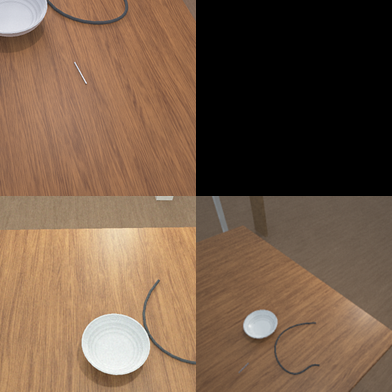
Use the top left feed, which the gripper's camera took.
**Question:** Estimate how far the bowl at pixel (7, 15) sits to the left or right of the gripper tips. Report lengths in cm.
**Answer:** Something like 14.6 centimetres left.

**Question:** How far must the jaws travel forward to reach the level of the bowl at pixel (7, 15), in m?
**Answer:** Roughly 0.327 metres.

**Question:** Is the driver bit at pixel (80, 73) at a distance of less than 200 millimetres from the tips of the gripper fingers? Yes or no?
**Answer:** No

